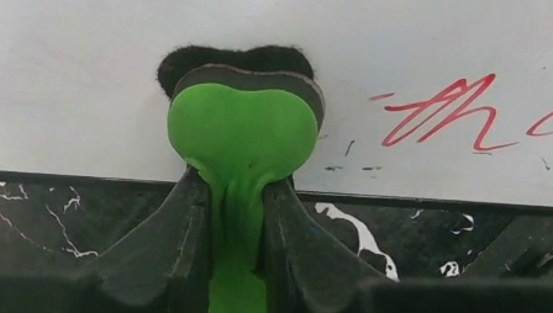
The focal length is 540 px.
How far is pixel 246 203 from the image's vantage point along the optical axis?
0.419ft

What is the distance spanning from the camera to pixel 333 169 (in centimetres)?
18.5

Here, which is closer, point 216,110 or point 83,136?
point 216,110

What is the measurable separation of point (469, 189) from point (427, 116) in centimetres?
3.2

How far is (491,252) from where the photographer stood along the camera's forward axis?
20.0 centimetres

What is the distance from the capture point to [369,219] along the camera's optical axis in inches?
7.54

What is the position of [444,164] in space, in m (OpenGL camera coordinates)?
(0.058, -0.002, -0.188)

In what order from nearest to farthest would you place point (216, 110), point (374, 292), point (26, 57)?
point (374, 292)
point (216, 110)
point (26, 57)

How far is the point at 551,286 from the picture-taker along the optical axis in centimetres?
3.5

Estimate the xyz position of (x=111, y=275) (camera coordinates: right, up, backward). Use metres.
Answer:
(-0.023, -0.017, -0.076)

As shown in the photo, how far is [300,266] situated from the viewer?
3.27 inches

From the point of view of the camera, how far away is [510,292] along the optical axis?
3.5 centimetres

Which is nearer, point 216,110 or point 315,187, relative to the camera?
point 216,110

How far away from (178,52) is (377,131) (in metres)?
0.071

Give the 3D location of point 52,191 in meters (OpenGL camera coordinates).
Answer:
(-0.077, -0.012, -0.179)

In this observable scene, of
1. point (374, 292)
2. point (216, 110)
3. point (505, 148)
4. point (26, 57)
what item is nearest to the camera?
point (374, 292)

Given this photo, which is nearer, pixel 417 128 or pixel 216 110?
pixel 216 110

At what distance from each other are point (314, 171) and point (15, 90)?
104 mm

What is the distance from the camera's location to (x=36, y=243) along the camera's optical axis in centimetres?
18.3

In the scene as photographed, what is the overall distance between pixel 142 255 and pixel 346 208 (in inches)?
4.45

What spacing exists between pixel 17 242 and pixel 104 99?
0.195 feet

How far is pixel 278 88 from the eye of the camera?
123mm
